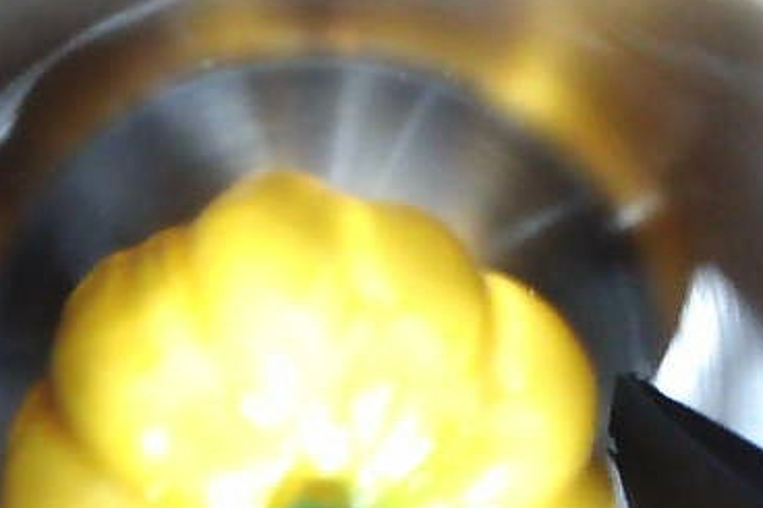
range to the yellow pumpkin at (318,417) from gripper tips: 0.025 metres
